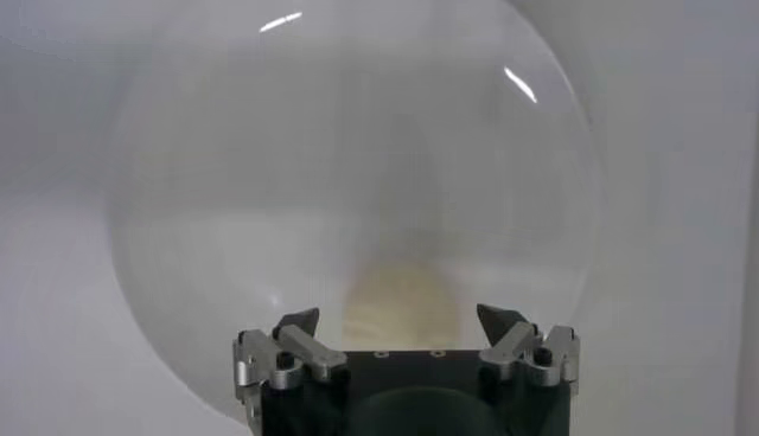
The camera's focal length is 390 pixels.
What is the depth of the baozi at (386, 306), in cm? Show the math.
Actual span ≈ 7.8 cm
Endpoints: (345, 306), (457, 306)
Apparent span = 457 - 345 = 112 px
Depth = focal length * actual span / apparent span = 390 * 7.8 / 112 = 27.2 cm
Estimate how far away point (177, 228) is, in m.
0.246
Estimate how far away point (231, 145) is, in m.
0.246
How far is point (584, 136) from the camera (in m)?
0.276
